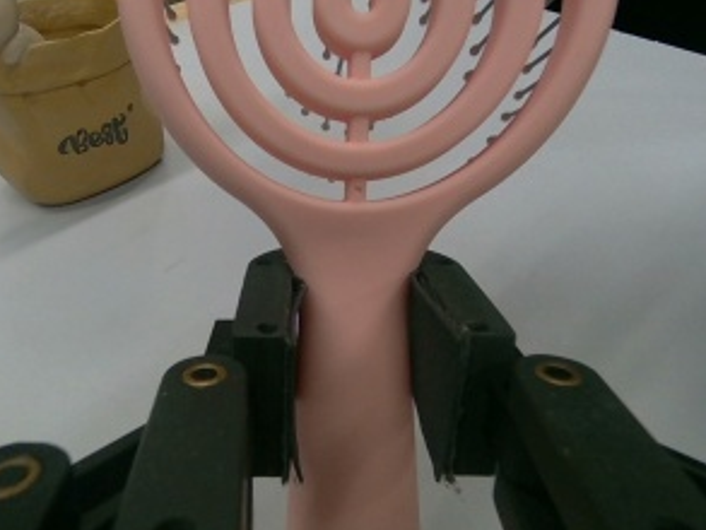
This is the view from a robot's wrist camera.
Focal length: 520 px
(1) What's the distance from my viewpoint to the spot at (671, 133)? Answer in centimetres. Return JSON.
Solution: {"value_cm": 30.4}
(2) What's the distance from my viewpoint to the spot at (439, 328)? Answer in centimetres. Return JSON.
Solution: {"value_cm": 8.0}
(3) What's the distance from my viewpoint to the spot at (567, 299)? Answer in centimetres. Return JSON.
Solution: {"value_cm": 21.4}
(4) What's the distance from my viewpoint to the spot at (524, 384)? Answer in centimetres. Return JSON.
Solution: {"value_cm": 6.8}
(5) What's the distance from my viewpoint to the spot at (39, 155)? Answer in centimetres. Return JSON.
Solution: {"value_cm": 21.9}
